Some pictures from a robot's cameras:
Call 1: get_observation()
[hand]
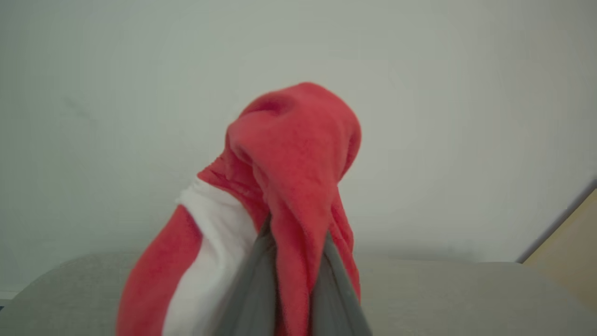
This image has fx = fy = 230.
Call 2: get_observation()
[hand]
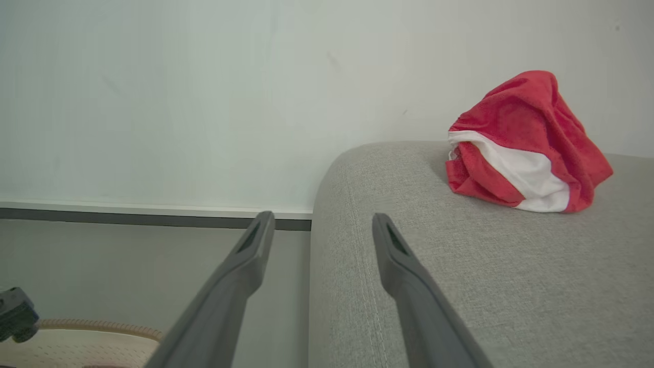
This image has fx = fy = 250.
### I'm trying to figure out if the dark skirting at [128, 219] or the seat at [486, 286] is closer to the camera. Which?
The seat.

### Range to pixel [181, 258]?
About 56.5 cm.

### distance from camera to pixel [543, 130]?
About 20.9 cm.

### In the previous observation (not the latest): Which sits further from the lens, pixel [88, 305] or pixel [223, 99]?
Pixel [223, 99].

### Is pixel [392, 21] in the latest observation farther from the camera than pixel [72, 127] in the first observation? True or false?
True.

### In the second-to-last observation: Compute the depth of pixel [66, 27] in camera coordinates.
About 20.8 cm.

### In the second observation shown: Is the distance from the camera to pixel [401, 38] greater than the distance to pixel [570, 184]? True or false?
True.

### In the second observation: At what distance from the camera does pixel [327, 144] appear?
About 53.7 cm.

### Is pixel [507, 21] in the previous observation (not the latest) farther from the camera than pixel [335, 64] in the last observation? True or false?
False.

